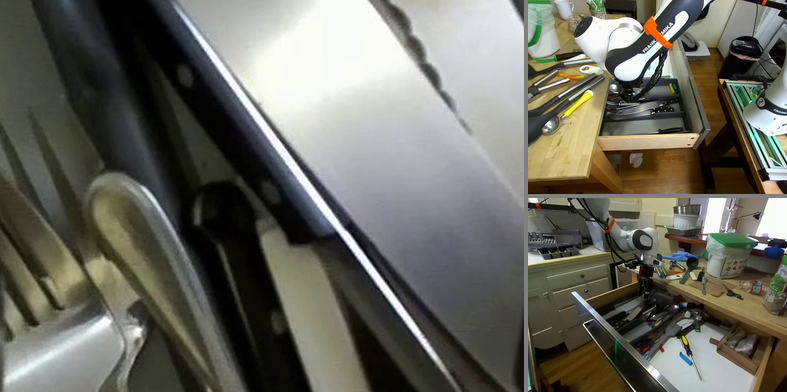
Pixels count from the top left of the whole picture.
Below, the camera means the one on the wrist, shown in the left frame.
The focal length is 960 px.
Q: What depth would a depth sensor at the camera report for the surface at [281, 155]?
A) 25.3cm B) 17.7cm
A: A) 25.3cm
Q: What depth does the camera see the surface at [172, 289] at?
A) 13.7cm B) 26.6cm
A: B) 26.6cm
Q: Checking: how far is the pale strip at [333, 367] from my camera right now?
A) 26.5cm B) 7.3cm C) 50.5cm D) 13.9cm
A: A) 26.5cm
Q: What depth would a depth sensor at the camera report for the broad steel knife at [333, 79]?
A) 25.1cm B) 15.2cm
A: A) 25.1cm
Q: Is the separation between the surface at [226, 361] and the camera under 20cm?
A) Yes B) No
A: B) No
